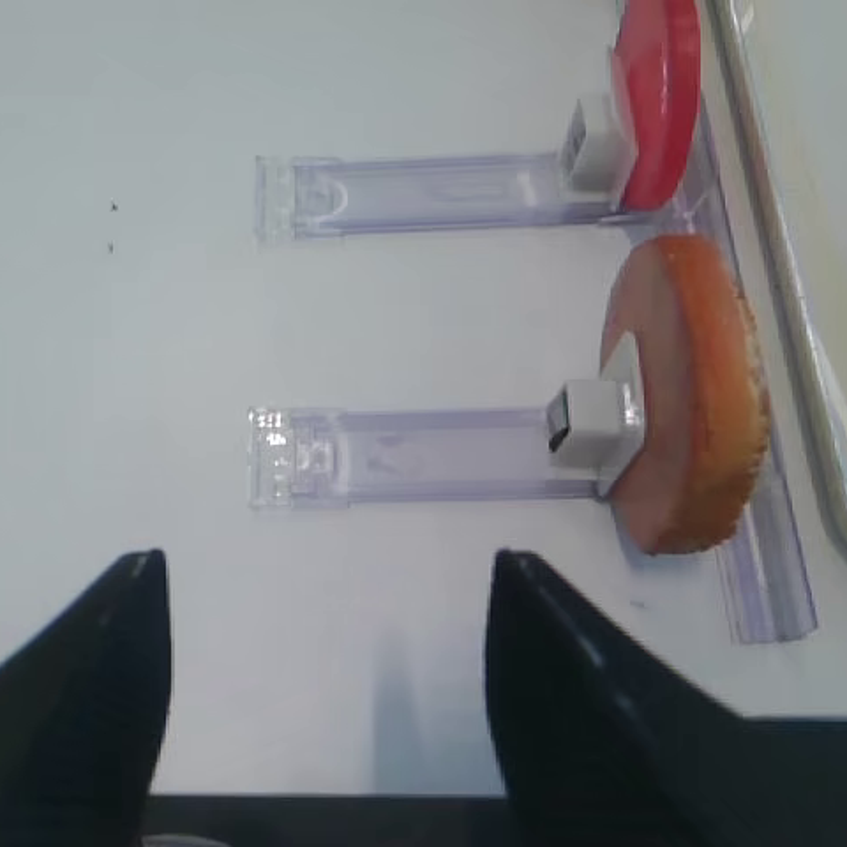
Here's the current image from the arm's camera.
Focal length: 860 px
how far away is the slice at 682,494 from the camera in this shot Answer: 23.1 cm.
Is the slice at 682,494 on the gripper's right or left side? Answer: Right.
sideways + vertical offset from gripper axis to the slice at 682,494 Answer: Right: 9.6 cm, down: 4.2 cm.
